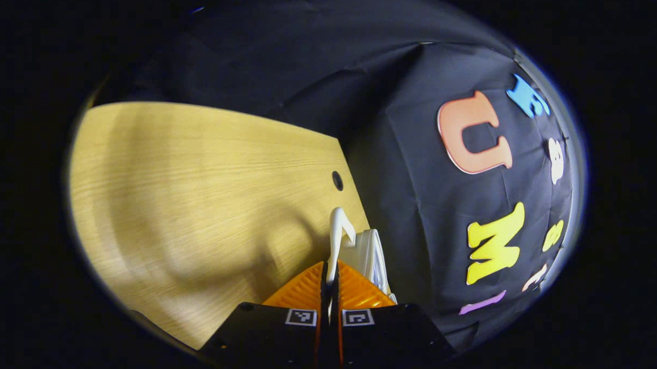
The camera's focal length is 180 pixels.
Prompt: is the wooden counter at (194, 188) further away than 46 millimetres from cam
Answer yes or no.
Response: Yes

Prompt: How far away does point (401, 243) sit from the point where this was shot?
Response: ~527 millimetres

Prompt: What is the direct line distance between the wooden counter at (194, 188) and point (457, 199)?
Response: ~591 millimetres

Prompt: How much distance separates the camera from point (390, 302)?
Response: ~69 millimetres

